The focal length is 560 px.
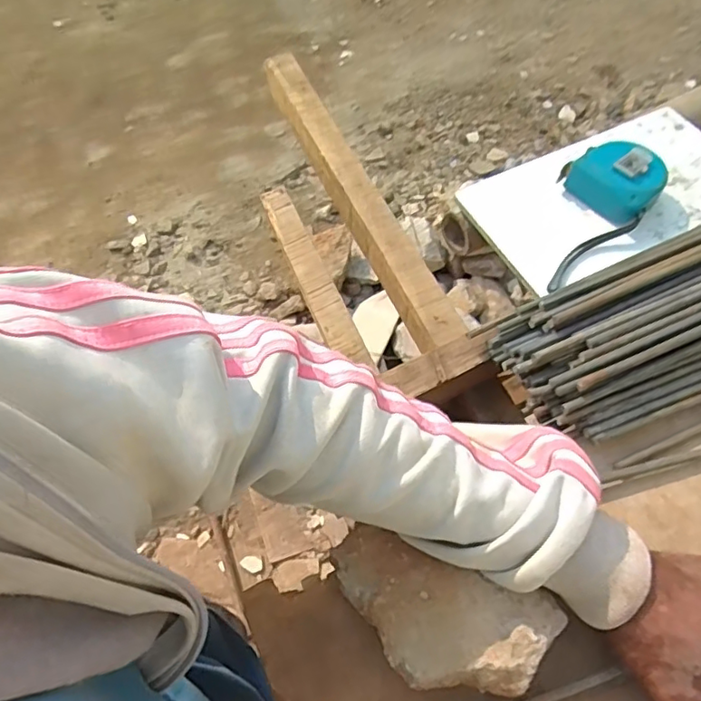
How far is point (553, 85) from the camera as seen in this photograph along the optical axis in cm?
233.2

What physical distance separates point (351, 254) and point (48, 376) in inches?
62.85

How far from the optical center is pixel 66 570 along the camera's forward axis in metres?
0.182

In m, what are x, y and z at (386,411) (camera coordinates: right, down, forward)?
(0.020, 0.034, 0.314)

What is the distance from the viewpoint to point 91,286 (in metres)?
0.238

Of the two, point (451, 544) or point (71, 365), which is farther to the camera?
point (451, 544)

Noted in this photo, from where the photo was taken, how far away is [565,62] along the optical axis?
2.450 metres

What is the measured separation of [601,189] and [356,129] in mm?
1830

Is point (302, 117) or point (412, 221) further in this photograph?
point (412, 221)

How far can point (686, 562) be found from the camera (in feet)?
1.137

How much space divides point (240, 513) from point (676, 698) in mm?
1221

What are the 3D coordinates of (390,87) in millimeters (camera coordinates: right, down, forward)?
(168, -1099, 2355)

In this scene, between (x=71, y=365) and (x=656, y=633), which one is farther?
(x=656, y=633)

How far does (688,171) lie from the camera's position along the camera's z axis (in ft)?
1.948

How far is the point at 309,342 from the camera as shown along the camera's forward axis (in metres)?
0.333

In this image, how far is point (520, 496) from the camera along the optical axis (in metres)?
0.319

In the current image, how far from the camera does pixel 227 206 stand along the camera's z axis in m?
1.973

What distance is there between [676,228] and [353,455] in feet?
1.476

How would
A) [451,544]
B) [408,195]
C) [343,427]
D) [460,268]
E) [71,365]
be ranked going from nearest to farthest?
[71,365], [343,427], [451,544], [460,268], [408,195]

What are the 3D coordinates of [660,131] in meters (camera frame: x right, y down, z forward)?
(0.345, -0.243, 0.626)

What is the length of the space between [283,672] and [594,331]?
1.085ft

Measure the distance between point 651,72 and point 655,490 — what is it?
2.528 meters

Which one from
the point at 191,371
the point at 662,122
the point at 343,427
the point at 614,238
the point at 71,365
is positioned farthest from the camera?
the point at 662,122
